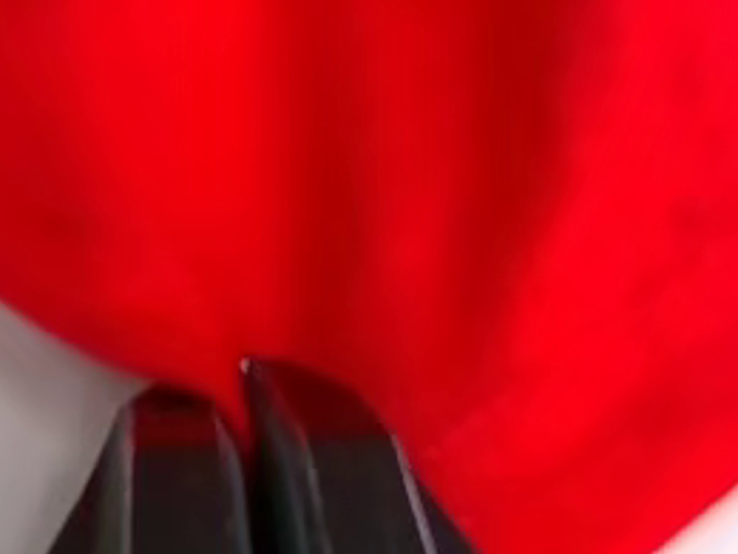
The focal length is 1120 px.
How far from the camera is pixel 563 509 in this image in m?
0.100

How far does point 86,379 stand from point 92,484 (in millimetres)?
24

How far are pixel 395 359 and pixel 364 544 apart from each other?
32mm

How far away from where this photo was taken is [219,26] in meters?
0.110

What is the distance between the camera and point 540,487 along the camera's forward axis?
0.100 metres

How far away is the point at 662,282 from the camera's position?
4.40 inches

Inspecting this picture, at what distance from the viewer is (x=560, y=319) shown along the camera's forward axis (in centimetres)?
10.5

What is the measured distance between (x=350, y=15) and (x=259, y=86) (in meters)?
0.013

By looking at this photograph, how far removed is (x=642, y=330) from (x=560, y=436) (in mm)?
14

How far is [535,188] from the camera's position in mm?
109

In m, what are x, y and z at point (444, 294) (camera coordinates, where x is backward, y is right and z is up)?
(-0.102, 0.006, -0.002)

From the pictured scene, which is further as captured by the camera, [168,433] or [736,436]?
[736,436]

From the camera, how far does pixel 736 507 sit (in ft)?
0.365

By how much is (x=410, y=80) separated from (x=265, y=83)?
0.047 feet

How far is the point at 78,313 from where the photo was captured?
9.3 centimetres

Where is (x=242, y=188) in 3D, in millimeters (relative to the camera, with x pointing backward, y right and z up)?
(-102, -12, 8)

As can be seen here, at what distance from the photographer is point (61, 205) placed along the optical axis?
0.316 feet

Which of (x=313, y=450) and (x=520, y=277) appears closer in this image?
(x=313, y=450)

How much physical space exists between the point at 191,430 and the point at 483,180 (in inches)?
1.79

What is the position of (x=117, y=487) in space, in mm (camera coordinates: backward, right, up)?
(-68, -16, -13)
